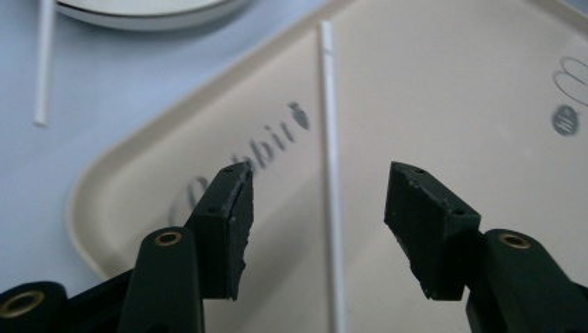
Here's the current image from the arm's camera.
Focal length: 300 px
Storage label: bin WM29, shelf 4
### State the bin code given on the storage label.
The bin code is WM29.

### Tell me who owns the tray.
Can't tell from the photo.

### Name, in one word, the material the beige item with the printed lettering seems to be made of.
Plastic

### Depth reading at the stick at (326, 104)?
190 mm

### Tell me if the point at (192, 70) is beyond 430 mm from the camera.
No

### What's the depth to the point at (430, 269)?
75 mm

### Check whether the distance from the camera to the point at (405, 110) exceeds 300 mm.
No

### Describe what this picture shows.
A black two-fingered gripper is held open over a beige tray with dark lettering, with a thin white stick lying between its fingers and another stick and part of a round white dish nearby.

